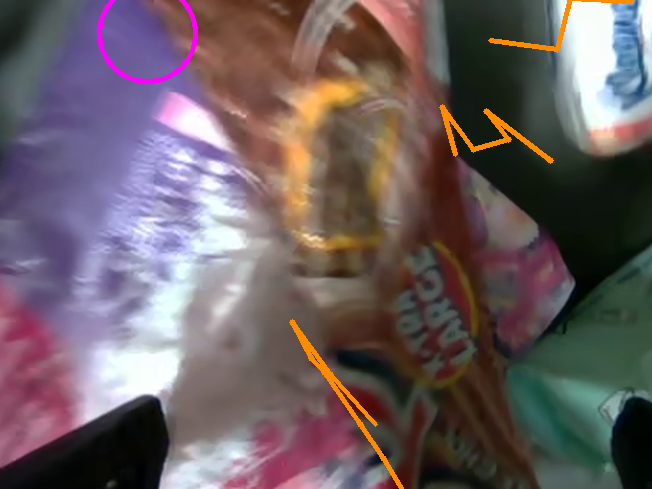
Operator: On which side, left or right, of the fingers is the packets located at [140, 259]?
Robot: left
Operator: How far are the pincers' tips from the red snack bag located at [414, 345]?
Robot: 1.8cm
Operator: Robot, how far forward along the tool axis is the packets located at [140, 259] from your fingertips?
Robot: 1.3cm
